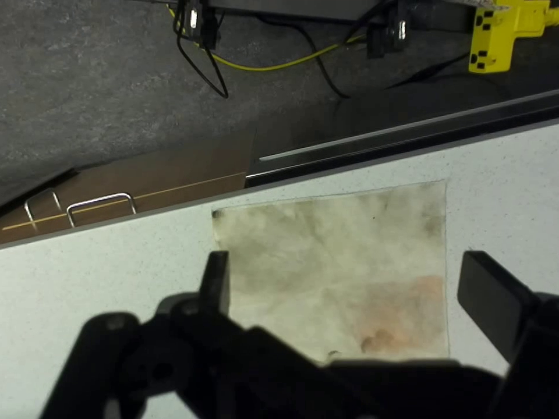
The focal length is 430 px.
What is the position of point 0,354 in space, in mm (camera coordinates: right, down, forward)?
(-408, 212, 608)

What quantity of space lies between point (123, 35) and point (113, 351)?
1.439 metres

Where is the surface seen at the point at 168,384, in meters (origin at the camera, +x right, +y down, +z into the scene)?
(-0.030, 0.048, 0.115)

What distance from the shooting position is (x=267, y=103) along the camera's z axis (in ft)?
4.552

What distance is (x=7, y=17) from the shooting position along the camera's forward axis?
4.297 feet

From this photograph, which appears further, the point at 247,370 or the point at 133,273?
the point at 133,273

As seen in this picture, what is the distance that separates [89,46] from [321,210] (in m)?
1.162

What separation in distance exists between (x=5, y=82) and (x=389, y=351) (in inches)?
57.09

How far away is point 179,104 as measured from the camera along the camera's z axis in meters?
1.395

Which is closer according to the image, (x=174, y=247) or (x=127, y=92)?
(x=174, y=247)

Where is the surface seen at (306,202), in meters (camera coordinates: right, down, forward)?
(0.033, -0.008, 0.537)

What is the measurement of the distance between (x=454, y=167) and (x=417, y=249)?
0.363 feet

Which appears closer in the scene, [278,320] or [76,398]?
[76,398]

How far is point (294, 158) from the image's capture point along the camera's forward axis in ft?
2.044

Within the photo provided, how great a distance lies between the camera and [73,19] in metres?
1.313

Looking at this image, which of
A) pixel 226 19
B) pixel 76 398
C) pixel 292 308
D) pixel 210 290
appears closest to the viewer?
pixel 76 398

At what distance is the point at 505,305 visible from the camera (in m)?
0.133

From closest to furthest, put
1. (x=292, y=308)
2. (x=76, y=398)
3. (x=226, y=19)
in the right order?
(x=76, y=398), (x=292, y=308), (x=226, y=19)

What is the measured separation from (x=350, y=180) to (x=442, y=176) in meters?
0.111

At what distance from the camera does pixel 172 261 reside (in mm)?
566

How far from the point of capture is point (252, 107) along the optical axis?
1.393m

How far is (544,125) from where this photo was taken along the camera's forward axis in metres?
0.509

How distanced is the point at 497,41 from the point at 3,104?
1.500 meters
